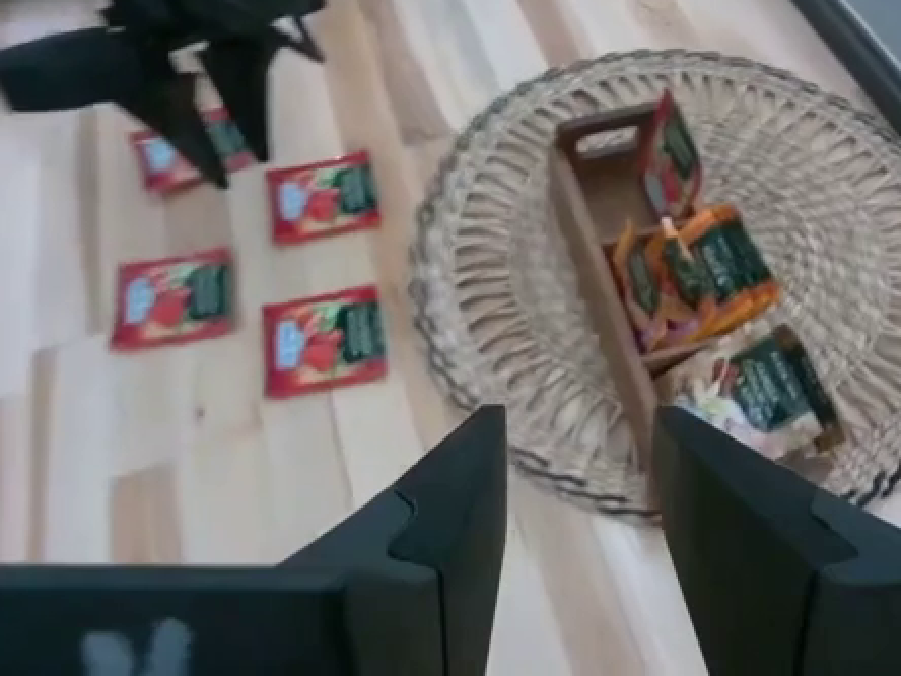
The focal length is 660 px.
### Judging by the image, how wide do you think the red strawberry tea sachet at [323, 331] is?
0.073 m

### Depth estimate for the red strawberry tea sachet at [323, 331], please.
0.414 m

